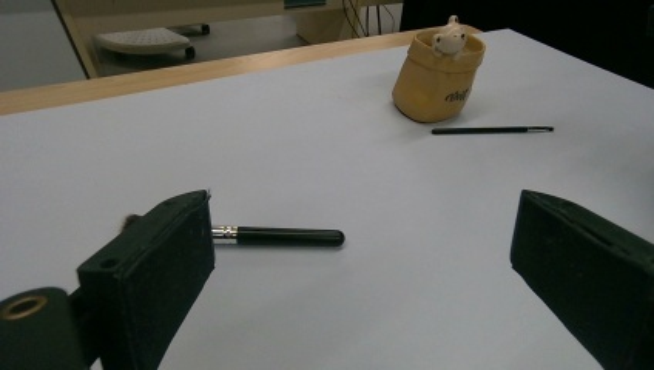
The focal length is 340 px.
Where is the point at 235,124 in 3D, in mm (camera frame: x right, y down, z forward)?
(-91, -60, 335)

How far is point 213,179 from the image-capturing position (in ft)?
0.90

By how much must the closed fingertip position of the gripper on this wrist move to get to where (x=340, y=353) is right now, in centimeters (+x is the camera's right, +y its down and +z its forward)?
(-0.3, 8.7, 7.1)

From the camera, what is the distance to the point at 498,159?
1.079 ft

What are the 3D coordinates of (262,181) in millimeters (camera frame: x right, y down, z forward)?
(-52, -2, 279)

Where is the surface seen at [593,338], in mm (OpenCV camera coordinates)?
(56, 32, 69)

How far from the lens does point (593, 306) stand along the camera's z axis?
6.9 cm

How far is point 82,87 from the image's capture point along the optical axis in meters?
0.40

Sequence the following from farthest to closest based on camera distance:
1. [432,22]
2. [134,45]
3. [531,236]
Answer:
1. [134,45]
2. [432,22]
3. [531,236]

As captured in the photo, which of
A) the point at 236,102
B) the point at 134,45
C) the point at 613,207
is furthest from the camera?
the point at 134,45

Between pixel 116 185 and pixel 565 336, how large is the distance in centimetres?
32.9

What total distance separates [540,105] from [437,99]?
0.18 meters

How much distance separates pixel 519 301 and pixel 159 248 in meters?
0.23

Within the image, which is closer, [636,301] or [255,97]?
[636,301]

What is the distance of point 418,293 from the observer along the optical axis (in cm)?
21.5

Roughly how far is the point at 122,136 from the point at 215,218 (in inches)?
5.51

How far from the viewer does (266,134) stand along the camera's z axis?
32.6 centimetres

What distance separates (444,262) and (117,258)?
0.708 feet

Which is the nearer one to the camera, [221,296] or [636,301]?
[636,301]

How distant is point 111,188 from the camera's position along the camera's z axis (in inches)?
10.16

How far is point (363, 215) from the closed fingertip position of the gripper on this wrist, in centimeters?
15.0

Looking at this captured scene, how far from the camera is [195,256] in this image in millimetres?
82

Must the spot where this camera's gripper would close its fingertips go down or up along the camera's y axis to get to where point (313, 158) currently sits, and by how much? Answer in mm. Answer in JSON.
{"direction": "up", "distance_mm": 30}

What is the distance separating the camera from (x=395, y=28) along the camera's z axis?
1811 mm

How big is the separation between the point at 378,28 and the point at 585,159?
5.405 ft

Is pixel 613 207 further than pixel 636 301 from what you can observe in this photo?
Yes

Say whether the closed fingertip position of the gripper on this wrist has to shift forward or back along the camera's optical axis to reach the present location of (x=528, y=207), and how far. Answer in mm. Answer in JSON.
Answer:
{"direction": "back", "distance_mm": 25}
